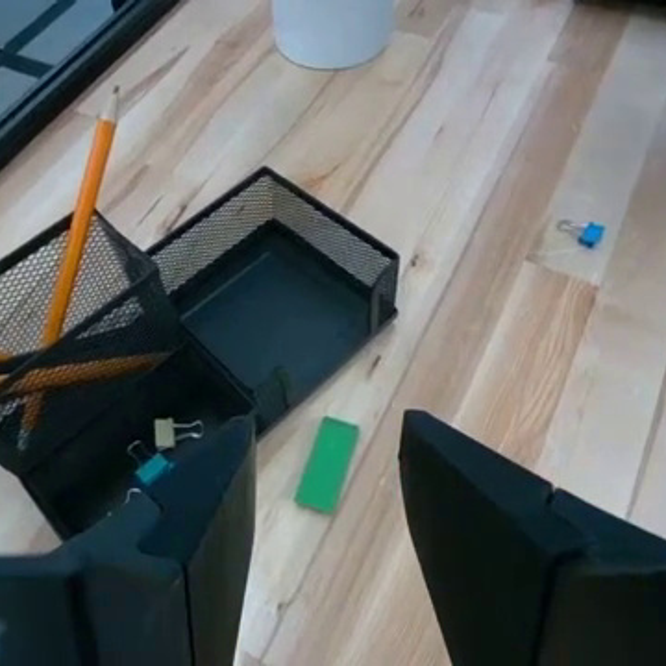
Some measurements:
**How should the gripper move sideways to get away from the tiny blue clip: to the left or to the right?**
left

**Measured against the tiny blue clip, does the green eraser sit left or right in the frame?**
left

**Based on this camera view, which vertical direction (up or down) moves the gripper toward the green eraser?**
down

